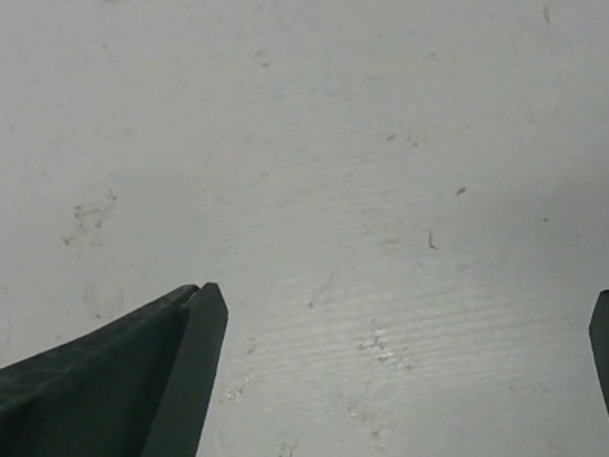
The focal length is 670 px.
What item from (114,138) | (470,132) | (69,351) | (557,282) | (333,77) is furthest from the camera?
(114,138)

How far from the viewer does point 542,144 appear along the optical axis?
306 millimetres

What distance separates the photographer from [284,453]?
1.030 feet

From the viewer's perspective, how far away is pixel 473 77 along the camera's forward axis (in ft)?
1.073

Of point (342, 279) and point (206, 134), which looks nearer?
point (342, 279)

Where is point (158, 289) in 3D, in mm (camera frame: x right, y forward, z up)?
(-72, 359, -31)

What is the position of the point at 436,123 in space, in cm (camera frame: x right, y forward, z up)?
(6.6, 32.7, 5.3)

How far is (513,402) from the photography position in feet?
0.929

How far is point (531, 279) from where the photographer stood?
0.960 feet

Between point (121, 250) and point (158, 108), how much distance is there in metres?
0.082

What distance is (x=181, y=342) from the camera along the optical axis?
0.431ft

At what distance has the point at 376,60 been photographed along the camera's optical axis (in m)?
0.348

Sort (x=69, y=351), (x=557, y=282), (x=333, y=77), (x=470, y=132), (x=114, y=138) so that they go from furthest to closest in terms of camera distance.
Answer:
1. (x=114, y=138)
2. (x=333, y=77)
3. (x=470, y=132)
4. (x=557, y=282)
5. (x=69, y=351)

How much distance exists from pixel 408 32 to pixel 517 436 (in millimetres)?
208

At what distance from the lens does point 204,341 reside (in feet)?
0.482

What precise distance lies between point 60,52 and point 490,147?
0.265 meters

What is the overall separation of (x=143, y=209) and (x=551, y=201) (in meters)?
0.213

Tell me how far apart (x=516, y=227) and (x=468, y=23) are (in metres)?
0.112

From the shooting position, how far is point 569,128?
303mm

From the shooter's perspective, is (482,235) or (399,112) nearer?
(482,235)

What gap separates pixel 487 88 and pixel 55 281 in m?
0.249

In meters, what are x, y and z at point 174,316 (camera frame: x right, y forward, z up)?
(-0.023, 0.128, -0.016)

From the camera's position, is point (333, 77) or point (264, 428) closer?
point (264, 428)
